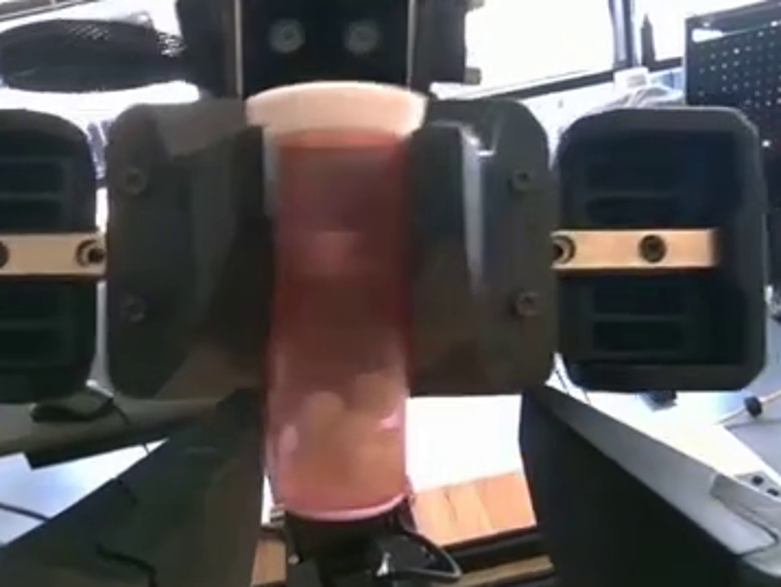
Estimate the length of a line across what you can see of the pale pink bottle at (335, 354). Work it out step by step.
True span ≈ 7.1 cm
Edges: (335, 84), (335, 520)
Apparent span = 520 − 84 = 436 px
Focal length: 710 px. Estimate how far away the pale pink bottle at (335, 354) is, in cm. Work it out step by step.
Distance = focal length × true span / apparent span = 710 × 7.1 / 436 = 11.6 cm
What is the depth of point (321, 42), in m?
0.188
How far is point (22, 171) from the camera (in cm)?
15.3
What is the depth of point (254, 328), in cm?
12.3
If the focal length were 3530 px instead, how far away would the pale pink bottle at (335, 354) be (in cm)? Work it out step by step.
Distance = focal length × true span / apparent span = 3530 × 7.1 / 436 = 57.5 cm
